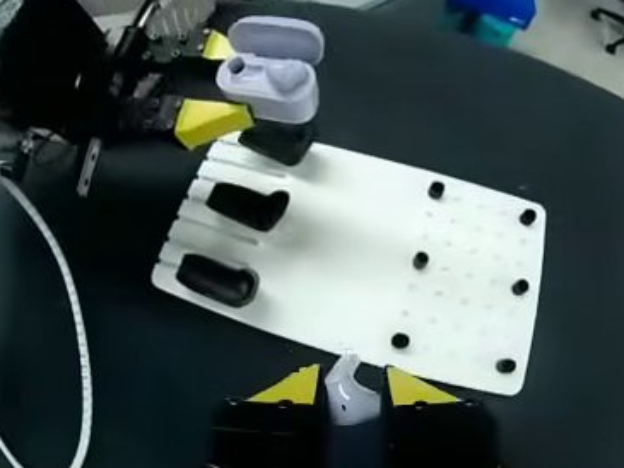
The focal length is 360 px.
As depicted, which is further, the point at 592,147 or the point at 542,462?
the point at 592,147

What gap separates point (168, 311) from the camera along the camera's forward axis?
27.2 cm

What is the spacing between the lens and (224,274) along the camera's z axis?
9.58 inches

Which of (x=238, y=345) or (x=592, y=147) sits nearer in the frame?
(x=238, y=345)

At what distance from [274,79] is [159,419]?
10.01 inches

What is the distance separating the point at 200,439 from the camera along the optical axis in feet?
0.761

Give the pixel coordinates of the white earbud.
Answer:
(346,397)

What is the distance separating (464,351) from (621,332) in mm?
159

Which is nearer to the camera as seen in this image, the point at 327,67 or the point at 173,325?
the point at 173,325

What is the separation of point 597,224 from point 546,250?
71mm

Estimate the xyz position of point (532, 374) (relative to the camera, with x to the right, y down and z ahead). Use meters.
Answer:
(0.164, 0.109, 0.221)

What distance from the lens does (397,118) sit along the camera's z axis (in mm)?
319

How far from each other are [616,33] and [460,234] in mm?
2503

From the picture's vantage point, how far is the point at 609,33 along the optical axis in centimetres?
141.5

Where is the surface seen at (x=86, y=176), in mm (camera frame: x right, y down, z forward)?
(-133, -33, 180)

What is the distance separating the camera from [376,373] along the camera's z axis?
238 millimetres

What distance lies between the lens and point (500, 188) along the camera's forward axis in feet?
0.922

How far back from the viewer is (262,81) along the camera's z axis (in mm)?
158
